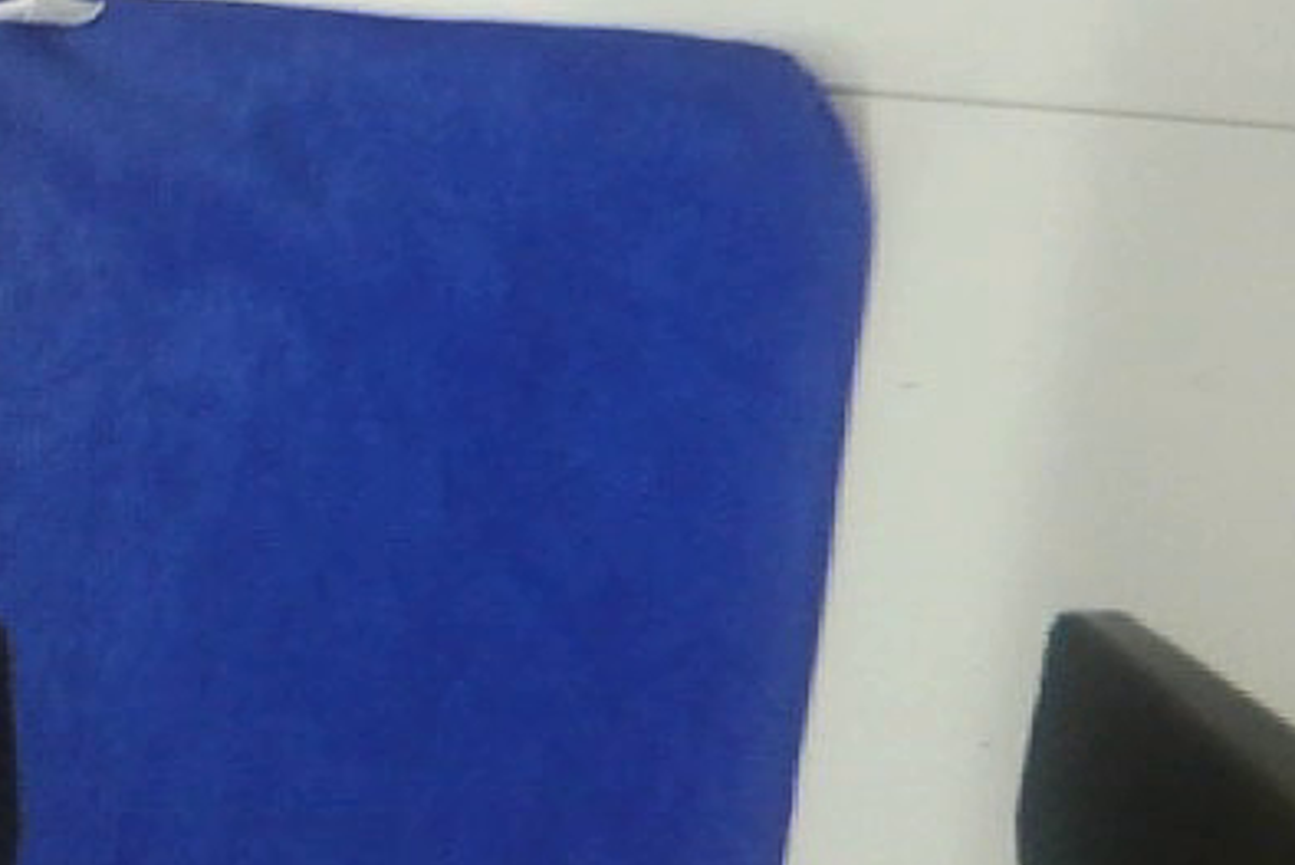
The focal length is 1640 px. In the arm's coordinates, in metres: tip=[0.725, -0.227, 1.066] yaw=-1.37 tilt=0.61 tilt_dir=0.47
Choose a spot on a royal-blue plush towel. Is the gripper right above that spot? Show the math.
Royal-blue plush towel: at (359, 383)
Where the gripper would land: (712, 690)
Error right in the picture ≈ -0.102 m
Error up in the picture ≈ 0.087 m
Picture right, in the arm's axes = (cos(yaw), sin(yaw)) = (cos(-1.37), sin(-1.37)) = (0.199, -0.980)
Picture up, in the arm's axes = (-sin(yaw), cos(yaw)) = (0.980, 0.199)
Move = error right × picture right + error up × picture up = -0.102 × (0.199, -0.980) + 0.087 × (0.980, 0.199) = (0.065, 0.117) m
Goal = tip + move = (0.725, -0.227) + (0.065, 0.117) = (0.790, -0.110) m
Length of the move = √(0.065² + 0.117²) = 0.134 m
Lined up (within 0.02 m)? 0.134 ≥ 0.02, so no
